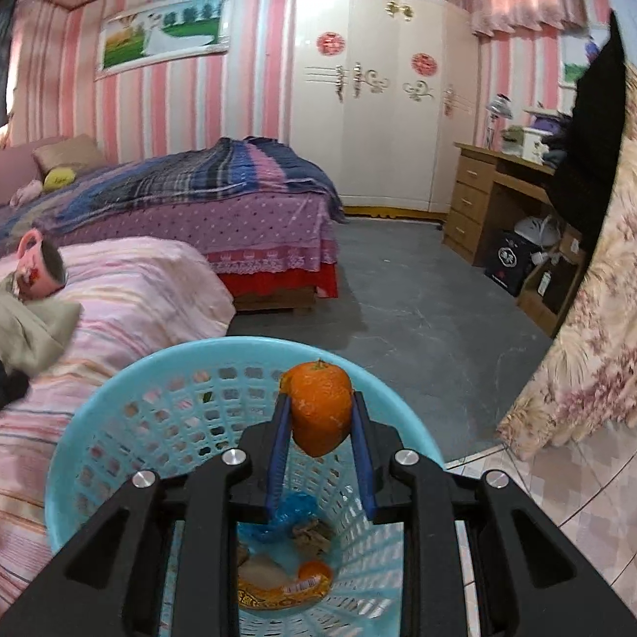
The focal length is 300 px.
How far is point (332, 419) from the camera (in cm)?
10.5
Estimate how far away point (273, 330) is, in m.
1.069
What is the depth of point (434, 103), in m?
1.828
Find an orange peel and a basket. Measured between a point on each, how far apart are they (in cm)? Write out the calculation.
Orange peel: at (320, 411), depth ≈ 10.5 cm
Basket: at (131, 431), depth ≈ 20.0 cm
Offset across the image ≈ 16.3 cm
Depth offset = 20.0 - 10.5 = 9.5 cm
Straight-line distance = sqrt(offset across the image^2 + depth offset^2) = sqrt(16.3^2 + 9.5^2) = 18.9 cm
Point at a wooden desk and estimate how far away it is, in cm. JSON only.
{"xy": [488, 195], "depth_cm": 144.1}
